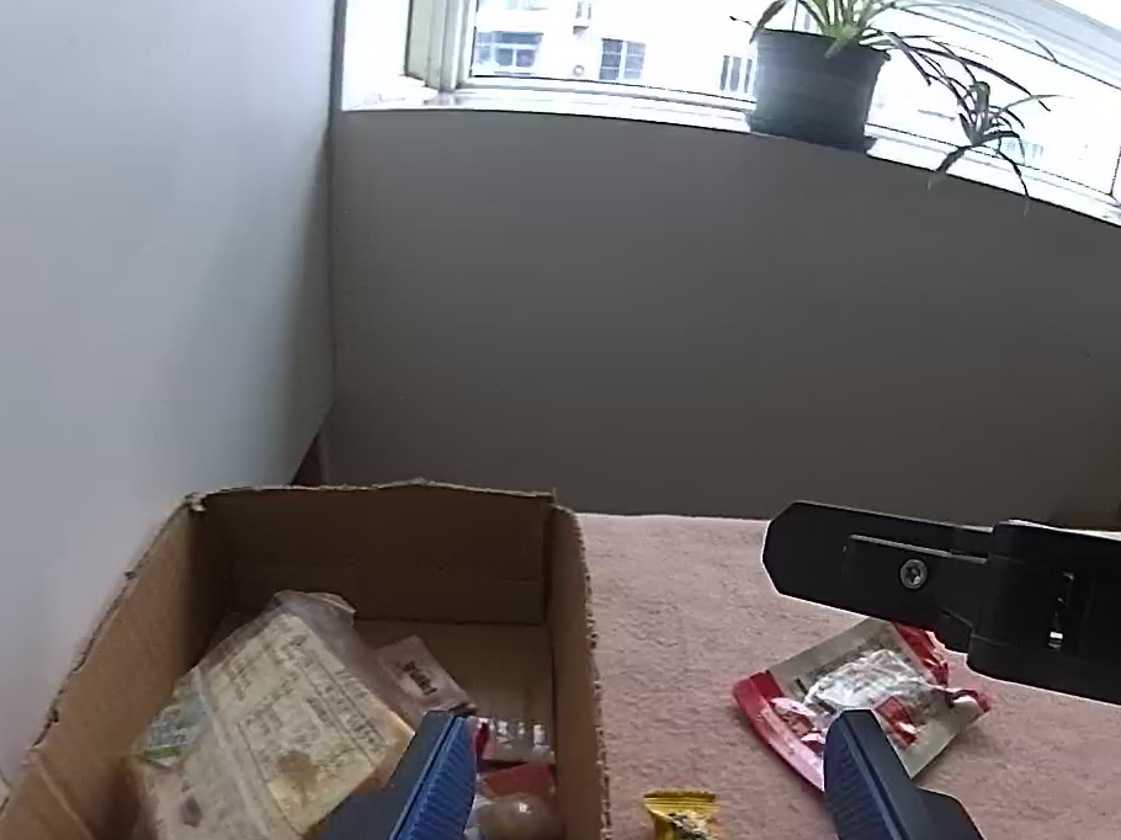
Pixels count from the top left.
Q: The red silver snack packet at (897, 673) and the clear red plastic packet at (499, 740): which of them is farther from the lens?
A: red silver snack packet
